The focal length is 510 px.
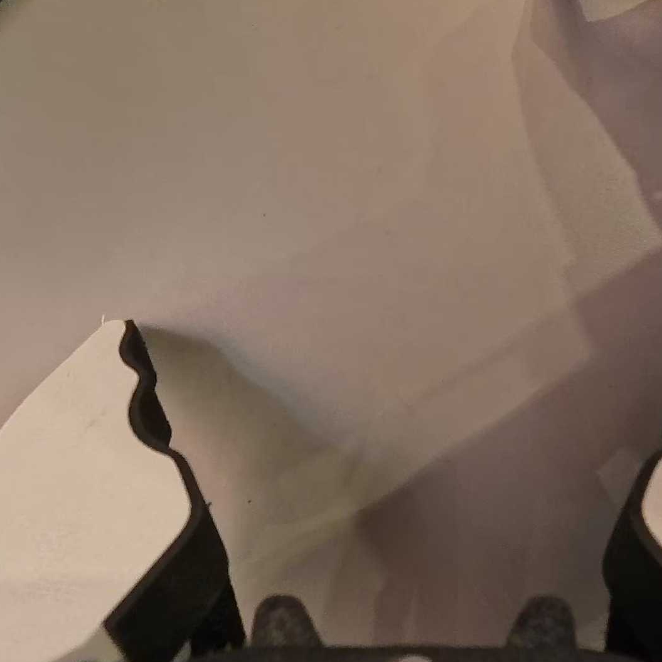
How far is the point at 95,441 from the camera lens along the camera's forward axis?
0.089m

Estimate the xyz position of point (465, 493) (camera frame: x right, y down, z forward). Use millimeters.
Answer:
(36, 42, 125)

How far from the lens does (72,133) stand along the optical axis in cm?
15.3

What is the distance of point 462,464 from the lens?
0.125 meters

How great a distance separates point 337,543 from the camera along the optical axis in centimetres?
12.9

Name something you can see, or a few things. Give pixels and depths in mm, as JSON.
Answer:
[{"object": "bare table", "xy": [337, 62], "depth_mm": 141}]

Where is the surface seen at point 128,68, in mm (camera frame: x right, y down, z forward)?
(-52, -71, 151)

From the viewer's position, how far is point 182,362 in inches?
5.56

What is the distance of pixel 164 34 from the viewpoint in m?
0.151

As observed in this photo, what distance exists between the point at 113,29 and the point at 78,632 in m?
0.150

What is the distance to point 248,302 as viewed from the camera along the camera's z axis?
0.140 m

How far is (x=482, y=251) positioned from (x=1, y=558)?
0.112 meters

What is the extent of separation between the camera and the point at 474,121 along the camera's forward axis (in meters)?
0.133
